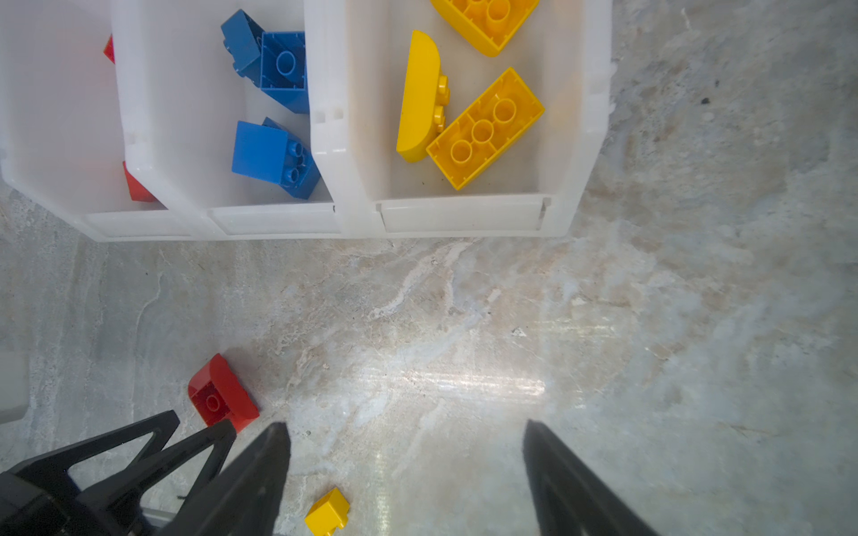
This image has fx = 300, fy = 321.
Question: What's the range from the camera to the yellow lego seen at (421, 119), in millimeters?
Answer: I'd say 178 mm.

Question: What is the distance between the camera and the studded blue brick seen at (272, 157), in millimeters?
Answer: Maybe 198 mm.

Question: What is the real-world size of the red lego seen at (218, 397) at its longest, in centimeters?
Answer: 5.8 cm, roughly.

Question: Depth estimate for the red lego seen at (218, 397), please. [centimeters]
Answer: Approximately 25.3 cm.

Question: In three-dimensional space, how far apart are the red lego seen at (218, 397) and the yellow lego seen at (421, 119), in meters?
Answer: Close to 0.260 m.

